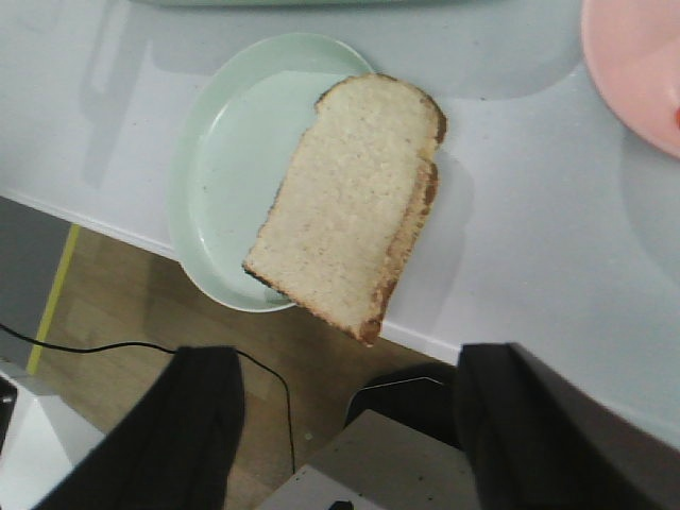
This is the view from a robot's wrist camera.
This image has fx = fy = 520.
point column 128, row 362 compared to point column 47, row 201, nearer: point column 47, row 201
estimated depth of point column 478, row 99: 30.1 cm
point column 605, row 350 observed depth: 24.6 cm
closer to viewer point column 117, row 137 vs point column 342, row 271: point column 342, row 271
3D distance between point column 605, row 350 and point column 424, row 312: 9.1 cm
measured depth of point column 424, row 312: 29.6 cm
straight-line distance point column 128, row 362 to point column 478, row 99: 163.4 cm
